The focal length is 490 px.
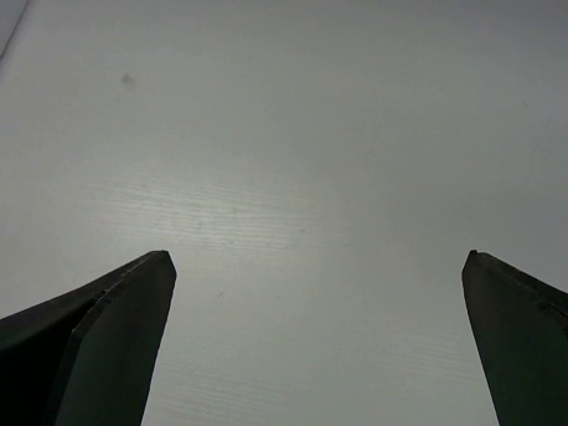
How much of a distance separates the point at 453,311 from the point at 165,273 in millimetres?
341

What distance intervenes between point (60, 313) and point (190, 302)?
0.37 meters

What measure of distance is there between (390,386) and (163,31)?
45.6cm

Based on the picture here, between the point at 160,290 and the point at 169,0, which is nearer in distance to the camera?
the point at 160,290

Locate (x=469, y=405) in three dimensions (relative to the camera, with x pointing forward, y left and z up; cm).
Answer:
(40.0, -15.4, -15.9)

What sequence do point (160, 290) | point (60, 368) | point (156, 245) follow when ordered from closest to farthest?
1. point (60, 368)
2. point (160, 290)
3. point (156, 245)

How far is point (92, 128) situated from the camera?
21.19 inches

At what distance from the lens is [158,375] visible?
0.44 metres

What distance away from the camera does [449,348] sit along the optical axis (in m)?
0.42

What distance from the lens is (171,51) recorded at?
1.840 feet

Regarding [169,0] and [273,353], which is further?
[169,0]

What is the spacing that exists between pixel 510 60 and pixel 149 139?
39.6 centimetres

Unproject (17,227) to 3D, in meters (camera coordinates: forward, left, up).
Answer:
(0.508, 0.268, -0.015)

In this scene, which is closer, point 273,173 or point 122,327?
point 122,327

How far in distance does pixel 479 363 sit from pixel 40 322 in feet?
1.30

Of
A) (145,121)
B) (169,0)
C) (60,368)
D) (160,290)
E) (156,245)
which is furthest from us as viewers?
(169,0)

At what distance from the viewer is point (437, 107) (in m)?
0.49

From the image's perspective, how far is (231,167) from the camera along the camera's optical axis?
502 millimetres

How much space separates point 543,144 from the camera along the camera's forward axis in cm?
46.8

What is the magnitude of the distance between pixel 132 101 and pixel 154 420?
326 millimetres

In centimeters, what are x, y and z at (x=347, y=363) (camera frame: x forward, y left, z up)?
(42.4, -5.6, -12.9)

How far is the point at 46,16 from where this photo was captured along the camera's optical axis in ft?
1.97

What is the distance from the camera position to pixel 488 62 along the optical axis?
0.51m
